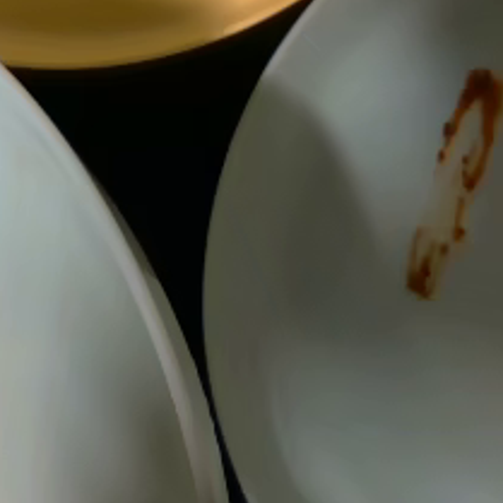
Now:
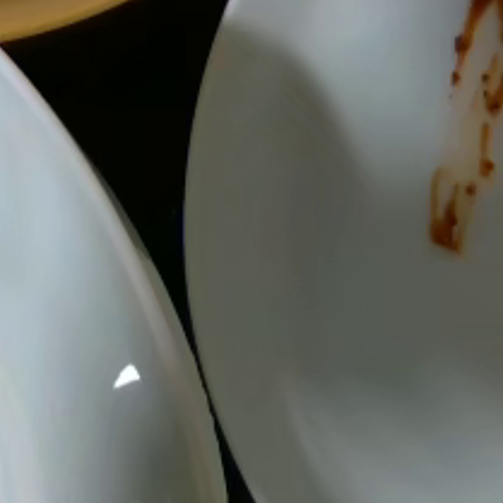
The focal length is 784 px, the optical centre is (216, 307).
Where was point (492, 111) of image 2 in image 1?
[467, 188]
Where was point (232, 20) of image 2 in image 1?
[269, 77]
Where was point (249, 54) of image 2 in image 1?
[278, 107]
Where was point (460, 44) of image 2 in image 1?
[448, 130]
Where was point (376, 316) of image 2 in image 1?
[357, 344]
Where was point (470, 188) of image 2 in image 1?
[444, 248]
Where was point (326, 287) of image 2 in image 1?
[317, 314]
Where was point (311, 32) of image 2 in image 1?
[330, 102]
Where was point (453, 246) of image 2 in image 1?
[425, 294]
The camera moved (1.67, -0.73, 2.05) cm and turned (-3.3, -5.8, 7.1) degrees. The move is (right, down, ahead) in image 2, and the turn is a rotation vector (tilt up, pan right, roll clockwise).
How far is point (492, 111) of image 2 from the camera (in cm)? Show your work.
In image 1: (467, 188)
Lens distortion: small
Corrected for the turn = (467, 188) rotated by (3.3, 5.8, -7.1) degrees = (541, 99)
Parallax in x = 541 - 492 = 49 px
Pixels from centre = 541 - 216 = 325 px
Depth = (focal length * move right - pixels from centre * move ahead) / parallax = (784 * 1.67 - 325 * 2.05) / 49 = (1309.28 - 666.25) / 49 = 643.03 / 49 = 13.1 cm
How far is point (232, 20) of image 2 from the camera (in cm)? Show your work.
In image 1: (269, 77)
Lens distortion: small
Corrected for the turn = (269, 77) rotated by (3.3, 5.8, -7.1) degrees = (318, 14)
Parallax in x = 318 - 232 = 86 px
Pixels from centre = 318 - 216 = 102 px
Depth = (focal length * move right - pixels from centre * move ahead) / parallax = (784 * 1.67 - 102 * 2.05) / 86 = (1309.28 - 209.1) / 86 = 1100.18 / 86 = 12.8 cm
